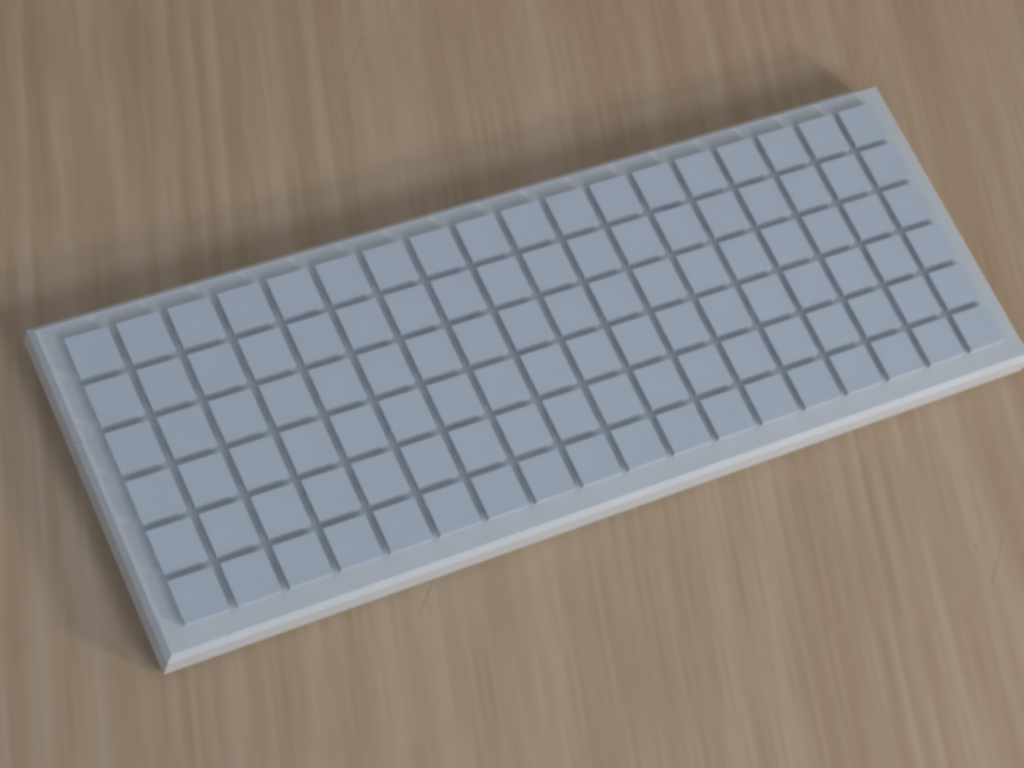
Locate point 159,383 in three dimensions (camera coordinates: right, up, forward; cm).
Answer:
(-12.1, 0.0, 84.7)

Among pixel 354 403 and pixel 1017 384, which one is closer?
pixel 354 403

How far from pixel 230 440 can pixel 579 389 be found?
0.424 ft

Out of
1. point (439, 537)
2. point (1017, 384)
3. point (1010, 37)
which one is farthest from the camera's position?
point (1010, 37)

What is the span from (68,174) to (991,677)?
15.05 inches

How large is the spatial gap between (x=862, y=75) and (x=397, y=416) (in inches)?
10.60

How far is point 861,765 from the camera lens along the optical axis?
0.867 meters

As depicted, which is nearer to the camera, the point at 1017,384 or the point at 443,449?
the point at 443,449

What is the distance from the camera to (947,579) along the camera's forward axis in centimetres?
90.9

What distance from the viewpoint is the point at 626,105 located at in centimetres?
96.9

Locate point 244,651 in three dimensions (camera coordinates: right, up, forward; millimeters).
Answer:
(-90, -90, 829)

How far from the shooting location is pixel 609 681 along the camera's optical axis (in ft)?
2.812

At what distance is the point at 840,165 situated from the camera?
960 mm

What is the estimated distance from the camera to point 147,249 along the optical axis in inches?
34.96

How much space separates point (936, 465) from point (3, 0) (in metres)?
0.392

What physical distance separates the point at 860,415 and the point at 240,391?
232mm

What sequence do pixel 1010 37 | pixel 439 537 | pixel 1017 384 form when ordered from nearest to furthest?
1. pixel 439 537
2. pixel 1017 384
3. pixel 1010 37

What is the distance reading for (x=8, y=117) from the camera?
89.8cm

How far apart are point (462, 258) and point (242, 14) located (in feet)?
0.445

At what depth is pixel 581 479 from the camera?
0.870 meters

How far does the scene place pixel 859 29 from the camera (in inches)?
39.98

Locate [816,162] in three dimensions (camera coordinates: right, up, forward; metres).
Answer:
(0.119, 0.087, 0.962)

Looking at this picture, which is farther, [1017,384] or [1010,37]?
[1010,37]
